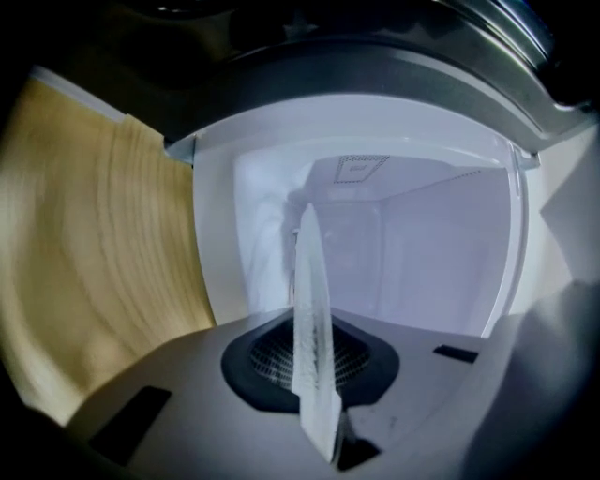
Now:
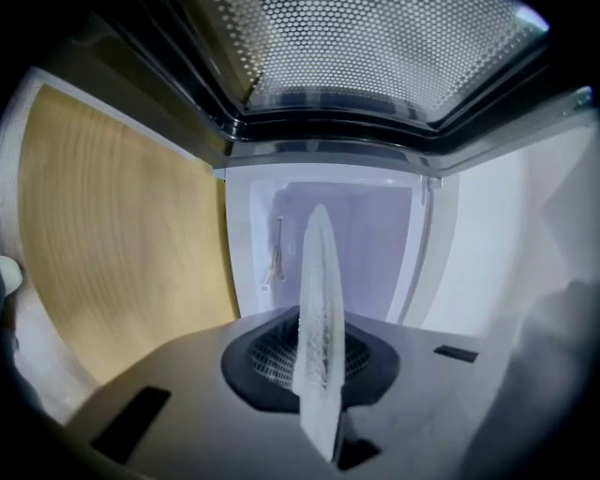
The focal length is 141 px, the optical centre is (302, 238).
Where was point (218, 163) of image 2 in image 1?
[174, 129]
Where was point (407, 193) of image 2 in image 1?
[495, 179]
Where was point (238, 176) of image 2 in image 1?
[214, 154]
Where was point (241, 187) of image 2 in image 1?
[219, 172]
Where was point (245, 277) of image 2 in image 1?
hidden
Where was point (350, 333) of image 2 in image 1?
on the gripper
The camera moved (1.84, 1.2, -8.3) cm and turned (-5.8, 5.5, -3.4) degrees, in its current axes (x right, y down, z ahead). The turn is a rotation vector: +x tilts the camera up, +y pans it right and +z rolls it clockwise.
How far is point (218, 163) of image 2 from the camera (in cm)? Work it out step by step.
Match in image 1: (174, 129)
Lens distortion: too large to triangulate
Estimated depth ≈ 11.5 cm
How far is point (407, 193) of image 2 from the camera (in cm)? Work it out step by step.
Match in image 1: (495, 179)
Lens distortion: too large to triangulate
Estimated depth ≈ 14.0 cm
